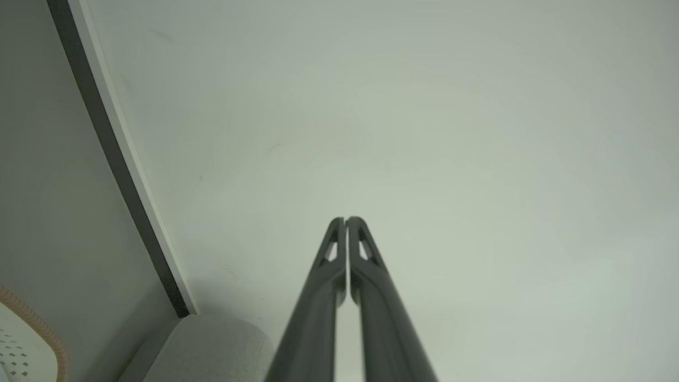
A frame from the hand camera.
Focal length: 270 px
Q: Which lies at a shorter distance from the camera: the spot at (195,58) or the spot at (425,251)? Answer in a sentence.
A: The closer one is the spot at (195,58).
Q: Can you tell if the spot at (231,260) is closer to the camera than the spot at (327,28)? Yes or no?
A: No
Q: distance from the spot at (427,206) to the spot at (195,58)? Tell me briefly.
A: Roughly 0.559 m.
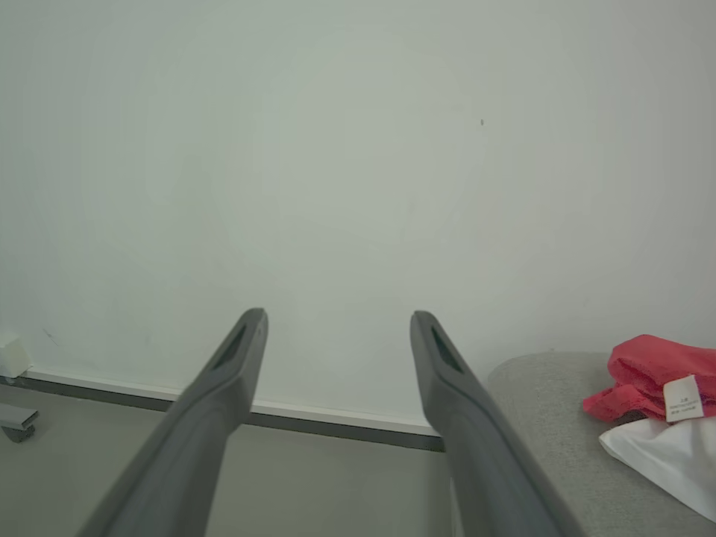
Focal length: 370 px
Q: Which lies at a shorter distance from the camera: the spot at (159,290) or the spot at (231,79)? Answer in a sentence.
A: The closer one is the spot at (231,79).
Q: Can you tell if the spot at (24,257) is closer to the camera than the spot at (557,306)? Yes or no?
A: No
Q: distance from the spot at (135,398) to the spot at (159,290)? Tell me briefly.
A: Roughly 0.321 m.
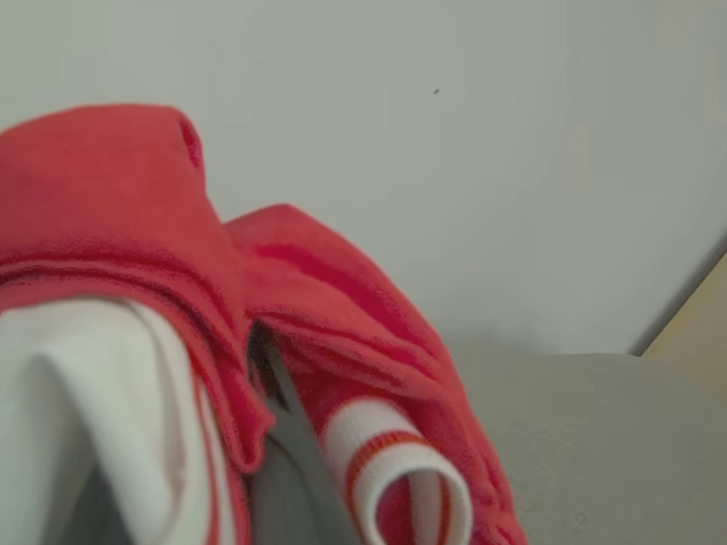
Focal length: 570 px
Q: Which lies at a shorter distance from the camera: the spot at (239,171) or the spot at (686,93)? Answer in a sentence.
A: The closer one is the spot at (239,171).
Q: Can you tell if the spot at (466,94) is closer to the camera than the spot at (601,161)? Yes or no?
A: Yes
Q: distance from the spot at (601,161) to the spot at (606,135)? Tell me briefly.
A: Roughly 0.031 m.
